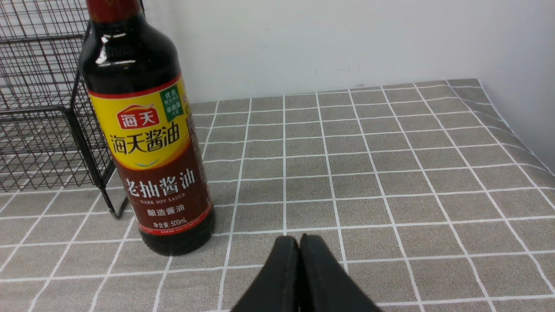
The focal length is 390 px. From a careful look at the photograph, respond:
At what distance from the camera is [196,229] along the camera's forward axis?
33.7 cm

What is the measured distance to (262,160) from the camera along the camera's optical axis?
46.6 centimetres

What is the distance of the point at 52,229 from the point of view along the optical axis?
38.9 centimetres

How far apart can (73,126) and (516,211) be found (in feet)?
1.318

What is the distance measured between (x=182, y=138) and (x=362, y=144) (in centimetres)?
25.4

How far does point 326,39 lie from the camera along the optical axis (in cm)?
55.6

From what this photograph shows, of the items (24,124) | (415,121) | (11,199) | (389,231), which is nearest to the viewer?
(389,231)

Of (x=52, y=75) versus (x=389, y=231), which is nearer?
(x=389, y=231)

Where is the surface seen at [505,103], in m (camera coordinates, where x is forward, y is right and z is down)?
(0.626, 0.347, -0.095)

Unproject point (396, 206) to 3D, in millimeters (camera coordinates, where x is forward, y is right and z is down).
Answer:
(378, 106, 41)

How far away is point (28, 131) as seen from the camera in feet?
1.866

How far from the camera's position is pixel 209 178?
1.449 ft

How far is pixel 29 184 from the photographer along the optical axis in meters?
0.456

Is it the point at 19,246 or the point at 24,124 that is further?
the point at 24,124

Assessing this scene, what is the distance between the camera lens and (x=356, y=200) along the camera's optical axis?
39.0 cm

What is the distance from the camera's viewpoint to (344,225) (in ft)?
1.189

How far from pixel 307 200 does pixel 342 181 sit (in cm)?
4.7

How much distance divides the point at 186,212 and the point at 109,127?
0.096 metres

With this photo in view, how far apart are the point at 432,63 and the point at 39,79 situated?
1.846 ft

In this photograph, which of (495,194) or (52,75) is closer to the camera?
(495,194)

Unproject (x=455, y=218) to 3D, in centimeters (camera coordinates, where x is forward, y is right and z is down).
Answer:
(35.7, 15.3, 5.0)

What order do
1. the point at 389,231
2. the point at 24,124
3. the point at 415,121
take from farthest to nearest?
1. the point at 24,124
2. the point at 415,121
3. the point at 389,231

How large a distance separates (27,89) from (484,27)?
0.648 m
